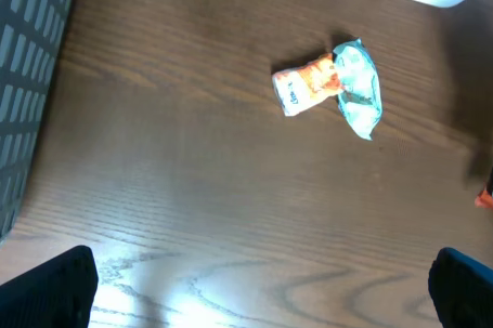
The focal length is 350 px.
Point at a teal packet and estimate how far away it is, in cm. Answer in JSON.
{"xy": [360, 95], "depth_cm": 41.2}
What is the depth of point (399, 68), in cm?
46.4
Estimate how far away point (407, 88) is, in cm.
46.7
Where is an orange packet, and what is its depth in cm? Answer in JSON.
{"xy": [307, 83], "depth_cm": 39.8}
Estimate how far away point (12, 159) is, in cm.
28.3
